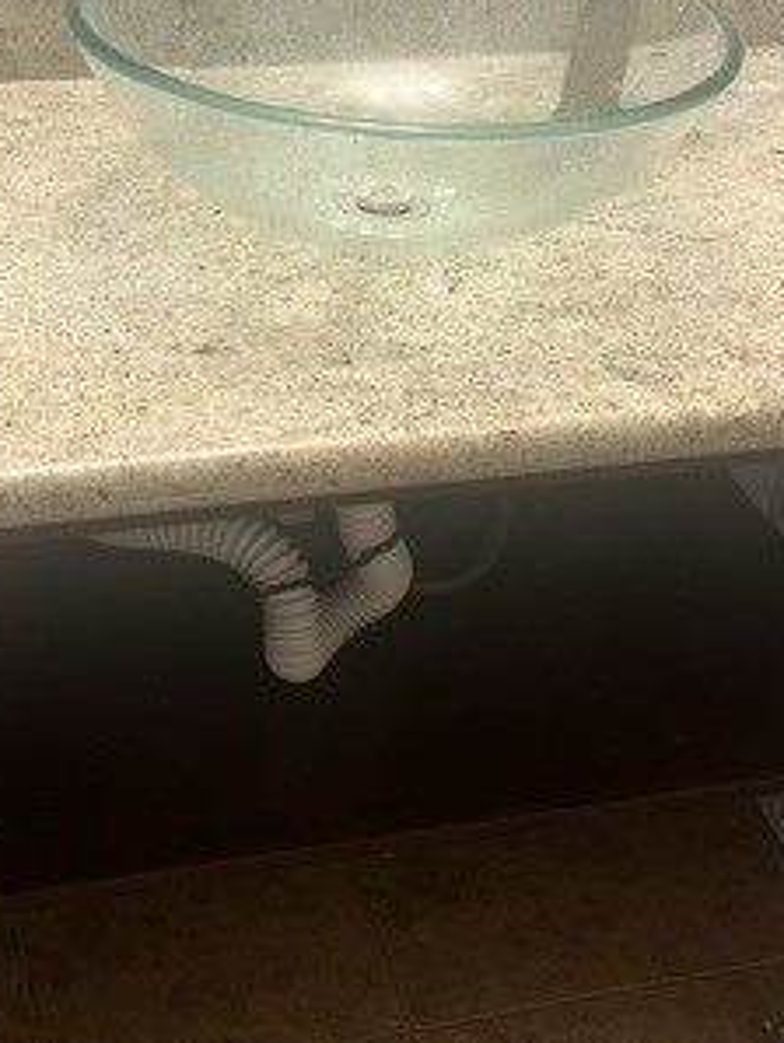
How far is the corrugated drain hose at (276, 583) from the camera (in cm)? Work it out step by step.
Edge pixels: (98, 541), (398, 515)
True size ≈ 21.9 cm
Size in the image = sqrt((398 - 98)^2 + (541 - 515)^2) = 301 px
Focal length ≈ 1620 px
Depth = focal length * true size / size in the image = 1620 * 21.9 / 301 = 117.9 cm
